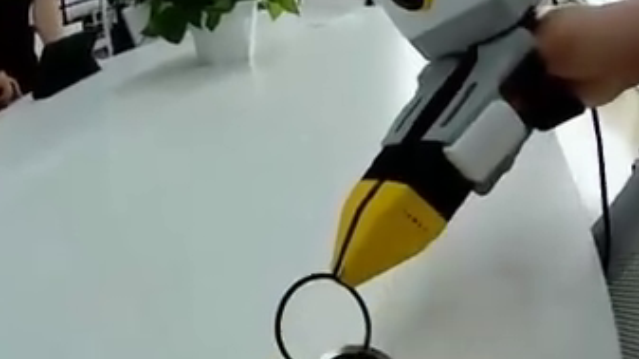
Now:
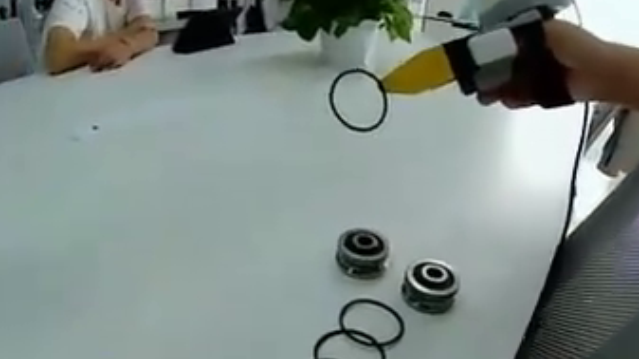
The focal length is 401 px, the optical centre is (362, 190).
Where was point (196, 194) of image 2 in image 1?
[63, 332]
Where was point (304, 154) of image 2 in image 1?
[200, 207]
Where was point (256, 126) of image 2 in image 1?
[129, 177]
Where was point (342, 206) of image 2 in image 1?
[281, 290]
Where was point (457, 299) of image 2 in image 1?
out of view
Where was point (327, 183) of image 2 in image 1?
[245, 251]
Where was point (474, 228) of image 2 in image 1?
[488, 262]
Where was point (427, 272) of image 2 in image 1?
out of view
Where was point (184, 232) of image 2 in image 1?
out of view
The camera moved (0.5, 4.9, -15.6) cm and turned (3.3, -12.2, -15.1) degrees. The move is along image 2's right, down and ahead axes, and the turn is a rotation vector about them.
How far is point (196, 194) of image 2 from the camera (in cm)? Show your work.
Same point in image 1: (63, 332)
Lens distortion: too large to triangulate
Depth by eye ≈ 37.3 cm
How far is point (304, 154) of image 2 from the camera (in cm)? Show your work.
Same point in image 1: (200, 207)
Lens distortion: too large to triangulate
Depth by eye ≈ 48.1 cm
